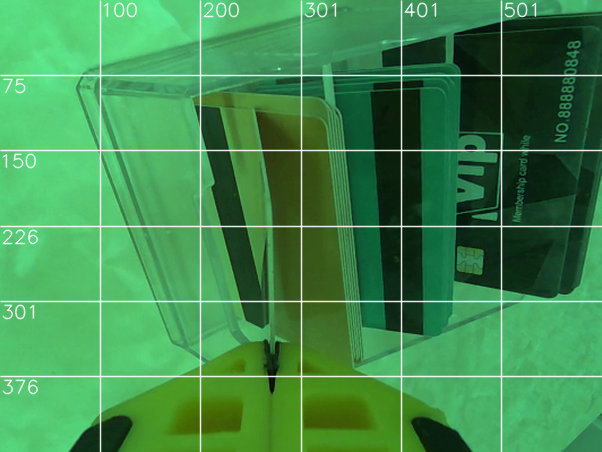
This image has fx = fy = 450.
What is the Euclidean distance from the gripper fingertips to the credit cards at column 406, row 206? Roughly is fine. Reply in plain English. Close to 2 inches.
